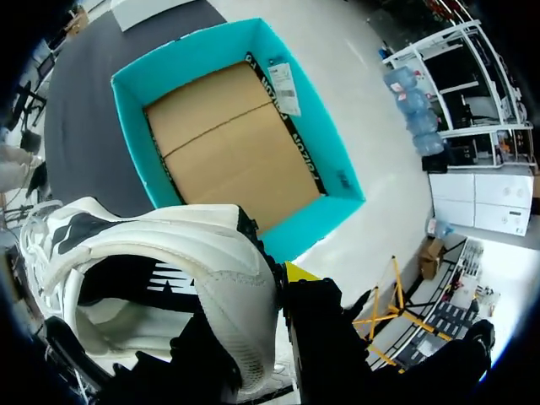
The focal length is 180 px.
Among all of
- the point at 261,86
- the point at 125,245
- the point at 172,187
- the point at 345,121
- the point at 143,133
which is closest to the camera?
the point at 125,245

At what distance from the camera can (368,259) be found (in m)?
1.51

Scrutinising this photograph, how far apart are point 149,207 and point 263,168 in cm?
26.5

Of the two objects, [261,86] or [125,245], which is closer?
[125,245]

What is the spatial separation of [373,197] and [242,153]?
4.897ft

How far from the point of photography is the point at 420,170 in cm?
172.3

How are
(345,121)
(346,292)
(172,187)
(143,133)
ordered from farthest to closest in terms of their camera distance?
(346,292), (345,121), (172,187), (143,133)

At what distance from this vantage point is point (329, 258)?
4.501 ft

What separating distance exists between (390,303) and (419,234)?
3.460ft

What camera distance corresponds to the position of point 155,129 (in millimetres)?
306

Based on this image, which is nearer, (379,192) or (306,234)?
(306,234)

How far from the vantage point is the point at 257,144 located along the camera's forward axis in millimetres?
373

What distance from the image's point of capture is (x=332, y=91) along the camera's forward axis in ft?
4.22

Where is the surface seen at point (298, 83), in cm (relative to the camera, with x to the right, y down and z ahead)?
(4.6, -19.7, 25.8)

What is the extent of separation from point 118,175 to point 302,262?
4.238ft

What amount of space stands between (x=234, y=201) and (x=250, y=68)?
12.66 inches

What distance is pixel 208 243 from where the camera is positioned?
0.252 ft

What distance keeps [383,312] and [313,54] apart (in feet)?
10.47

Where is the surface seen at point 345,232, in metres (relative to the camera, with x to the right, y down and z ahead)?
(0.624, 0.280, 1.396)

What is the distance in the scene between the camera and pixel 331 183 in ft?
1.14

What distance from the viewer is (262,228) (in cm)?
38.6

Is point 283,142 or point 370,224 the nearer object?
point 283,142

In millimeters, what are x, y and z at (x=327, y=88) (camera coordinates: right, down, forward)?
(487, -958, 1274)
